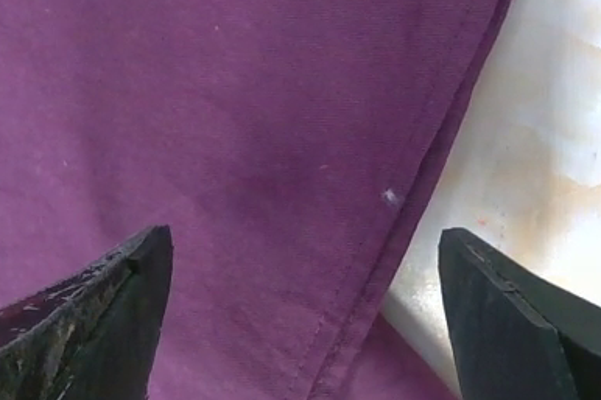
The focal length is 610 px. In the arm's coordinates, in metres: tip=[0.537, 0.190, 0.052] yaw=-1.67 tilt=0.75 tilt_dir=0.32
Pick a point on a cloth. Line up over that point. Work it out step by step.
Cloth: pixel (126, 7)
Spot straight below the gripper: (334, 211)
Error right in the picture ≈ -0.063 m
Error up in the picture ≈ 0.055 m
Picture right, in the arm's axes = (cos(yaw), sin(yaw)) = (cos(-1.67), sin(-1.67)) = (-0.099, -0.995)
Picture up, in the arm's axes = (-sin(yaw), cos(yaw)) = (0.995, -0.099)
Move = error right × picture right + error up × picture up = -0.063 × (-0.099, -0.995) + 0.055 × (0.995, -0.099) = (0.061, 0.057) m
Goal = tip + move = (0.537, 0.190) + (0.061, 0.057) = (0.598, 0.247) m
Distance to move = √(0.061² + 0.057²) = 0.083 m
Lined up before moving (within 0.02 m)? 0.083 ≥ 0.02, so no
